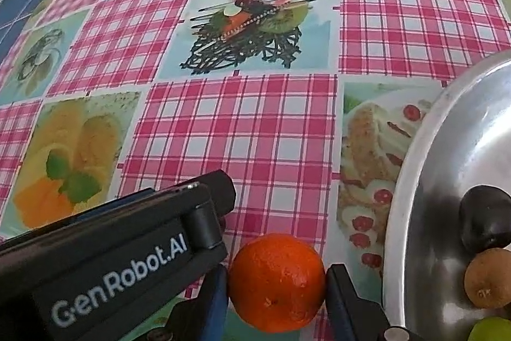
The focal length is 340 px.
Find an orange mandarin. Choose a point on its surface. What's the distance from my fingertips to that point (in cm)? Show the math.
Where the fingertips would meet: at (275, 280), depth ~ 12.9 cm
Orange mandarin: at (276, 282), depth ~ 11.2 cm
Forward = object depth - fingertip depth = 11.2 - 12.9 = -1.7 cm
Right of the fingertips ~ 0.0 cm
Down from the fingertips ~ -0.4 cm
Straight-line distance = sqrt(forward**2 + right**2 + down**2) = sqrt((-1.7)**2 + 0.0**2 + (-0.4)**2) = 1.7 cm
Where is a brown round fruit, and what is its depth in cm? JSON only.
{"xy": [494, 276], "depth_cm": 10.5}
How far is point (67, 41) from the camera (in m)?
0.266
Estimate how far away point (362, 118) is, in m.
0.165
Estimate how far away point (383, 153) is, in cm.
15.7
